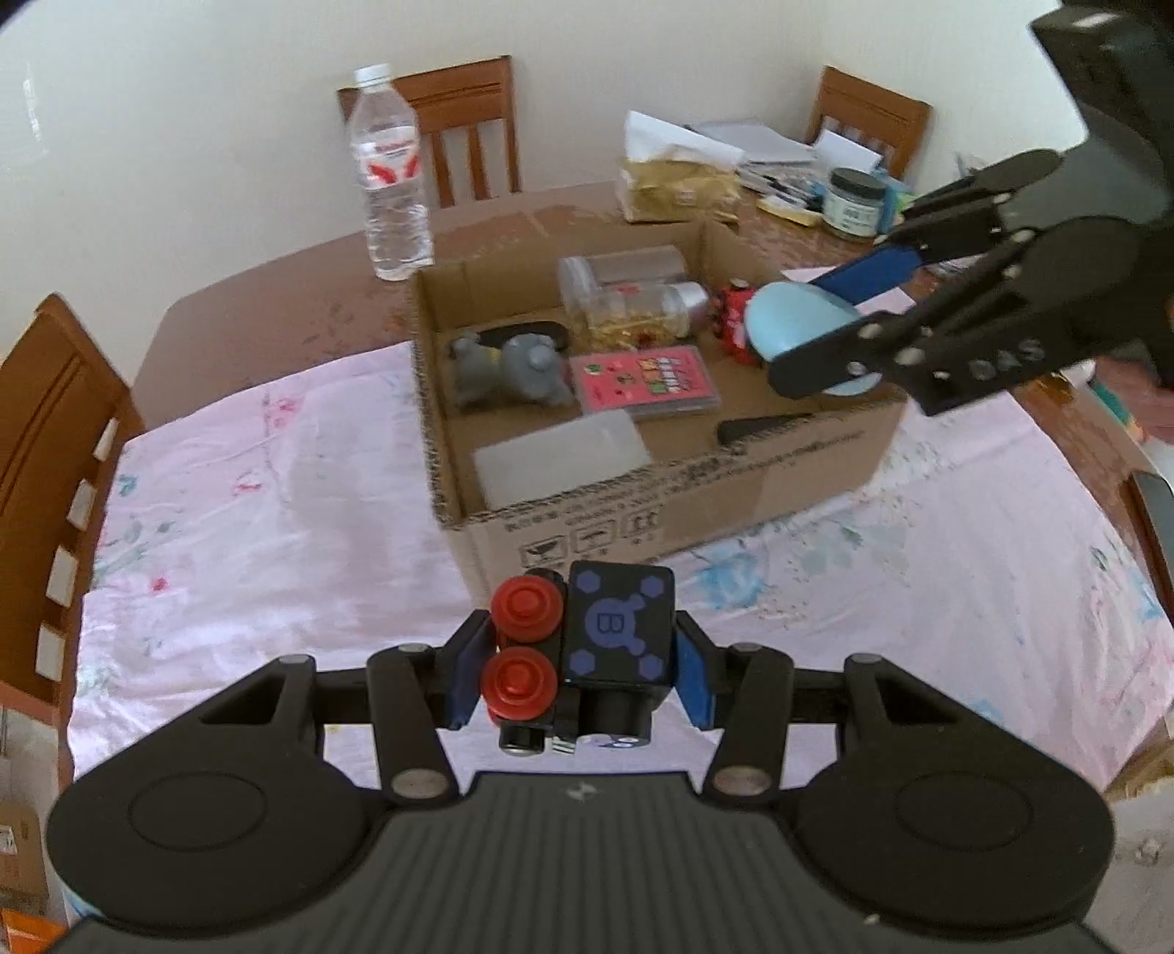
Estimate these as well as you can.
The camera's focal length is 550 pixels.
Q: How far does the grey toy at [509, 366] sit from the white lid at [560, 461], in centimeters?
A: 8 cm
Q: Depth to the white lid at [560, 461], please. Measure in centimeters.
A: 26 cm
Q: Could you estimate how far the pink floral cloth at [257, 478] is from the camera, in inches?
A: 13 in
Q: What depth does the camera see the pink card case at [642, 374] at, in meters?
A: 0.34 m
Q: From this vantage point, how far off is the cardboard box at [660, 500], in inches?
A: 9 in
